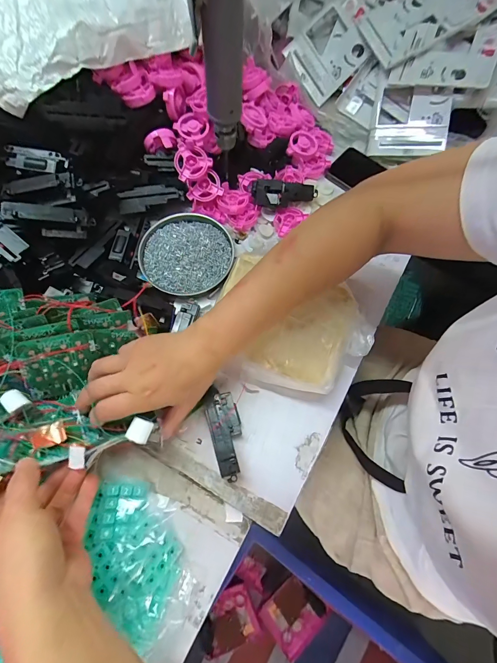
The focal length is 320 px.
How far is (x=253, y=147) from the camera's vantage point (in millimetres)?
532

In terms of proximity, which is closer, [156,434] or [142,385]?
[142,385]

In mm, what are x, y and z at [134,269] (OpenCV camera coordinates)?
(-165, -89, 455)

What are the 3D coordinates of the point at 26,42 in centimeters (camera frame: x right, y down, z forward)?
(-26.5, -34.5, 37.7)

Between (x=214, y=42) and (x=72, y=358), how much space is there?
1.058ft

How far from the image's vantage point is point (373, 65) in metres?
0.539

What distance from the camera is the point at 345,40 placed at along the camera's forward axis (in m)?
0.562

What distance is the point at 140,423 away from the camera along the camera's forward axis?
12.40 inches

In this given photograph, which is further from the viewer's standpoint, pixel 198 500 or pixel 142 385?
pixel 198 500

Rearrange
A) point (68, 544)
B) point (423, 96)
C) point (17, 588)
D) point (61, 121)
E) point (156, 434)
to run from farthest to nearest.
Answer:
point (423, 96) → point (61, 121) → point (156, 434) → point (68, 544) → point (17, 588)

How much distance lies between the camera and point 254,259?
0.438 meters

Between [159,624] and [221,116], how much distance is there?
0.497 metres

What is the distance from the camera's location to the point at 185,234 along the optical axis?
46.3cm

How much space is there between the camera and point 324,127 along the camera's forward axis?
592 millimetres

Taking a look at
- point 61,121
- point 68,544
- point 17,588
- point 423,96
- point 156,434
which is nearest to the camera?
point 17,588

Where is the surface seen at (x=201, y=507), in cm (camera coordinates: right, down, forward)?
(-5.4, 20.3, 36.5)

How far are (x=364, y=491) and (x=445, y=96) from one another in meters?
0.615

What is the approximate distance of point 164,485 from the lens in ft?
1.225

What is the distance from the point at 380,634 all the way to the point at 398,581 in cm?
23.2

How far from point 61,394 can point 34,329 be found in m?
0.077

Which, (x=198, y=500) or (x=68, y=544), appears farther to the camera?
(x=198, y=500)

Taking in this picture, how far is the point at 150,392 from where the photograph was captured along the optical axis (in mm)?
314

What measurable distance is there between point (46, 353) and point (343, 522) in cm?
43.3
